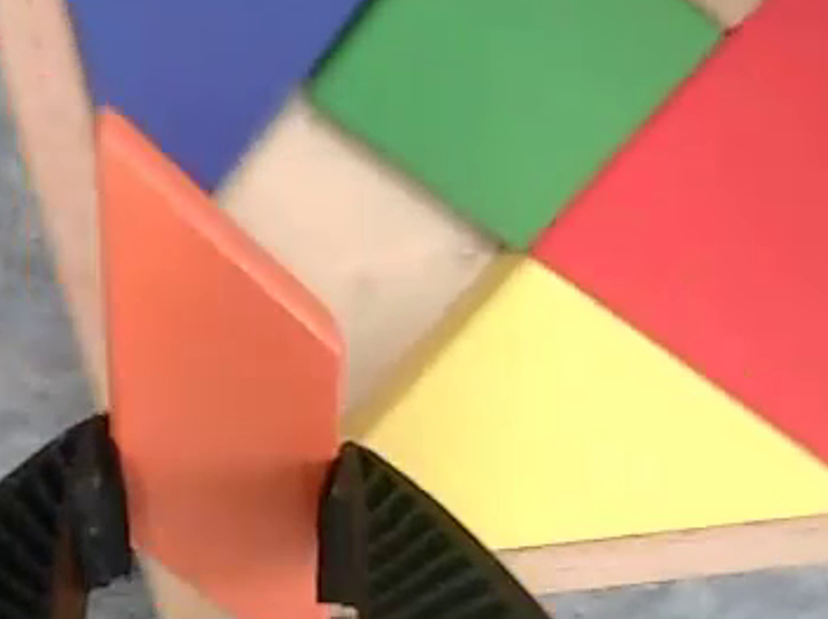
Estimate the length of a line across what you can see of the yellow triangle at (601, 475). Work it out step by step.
Real size ≈ 3.6 cm
Endpoints: (553, 543), (681, 364)
Size in pixels = √((681 - 553)² + (543 - 364)²) = 220 px
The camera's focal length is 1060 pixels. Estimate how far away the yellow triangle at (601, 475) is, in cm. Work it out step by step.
Depth = focal length · real size / size in pixels = 1060 · 3.6 / 220 = 17.3 cm
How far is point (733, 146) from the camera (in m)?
0.143
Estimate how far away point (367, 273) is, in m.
0.153
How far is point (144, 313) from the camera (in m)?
0.123
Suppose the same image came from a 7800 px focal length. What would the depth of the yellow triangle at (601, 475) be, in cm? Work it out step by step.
Depth = focal length · real size / size in pixels = 7800 · 3.6 / 220 = 127.6 cm
